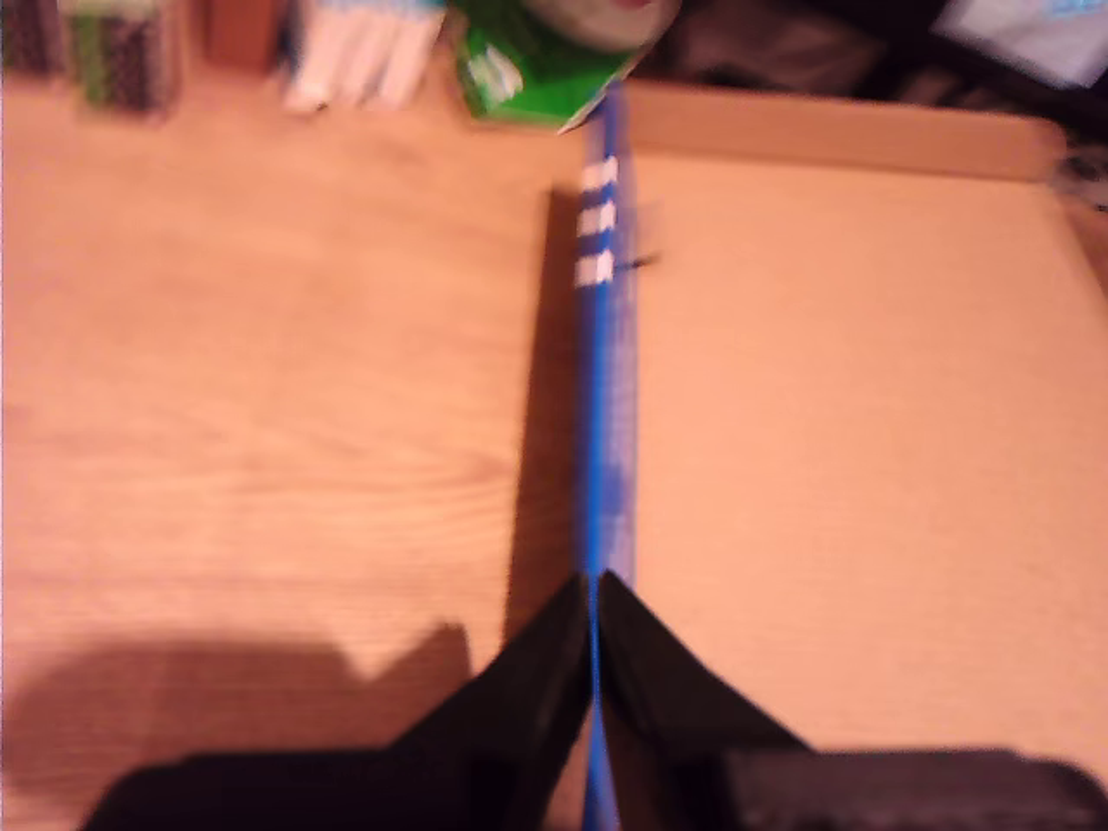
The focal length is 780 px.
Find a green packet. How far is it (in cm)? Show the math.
Location: (521, 73)
Opposite edges: (458, 52), (619, 78)
Apparent span = sqrt((619 - 458)^2 + (78 - 52)^2) = 163 px
Actual span: about 8.8 cm
Distance from the camera = focal length * actual span / apparent span = 780 * 8.8 / 163 = 42.1 cm
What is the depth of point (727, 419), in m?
0.281
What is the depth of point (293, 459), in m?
0.268
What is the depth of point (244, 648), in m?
0.229
